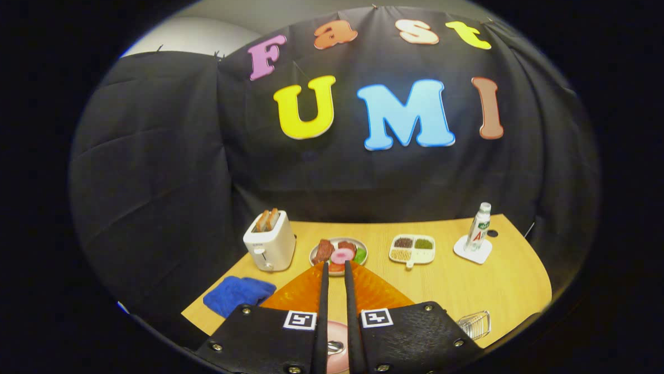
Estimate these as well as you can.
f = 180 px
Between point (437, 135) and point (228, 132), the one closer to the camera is point (437, 135).
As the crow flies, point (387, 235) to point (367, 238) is 8.2 centimeters.
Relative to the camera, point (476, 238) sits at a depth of 43.2 centimeters.
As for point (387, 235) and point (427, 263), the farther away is point (387, 235).
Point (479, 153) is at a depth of 53.4 centimeters.
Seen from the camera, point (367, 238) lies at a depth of 69.0 centimeters.
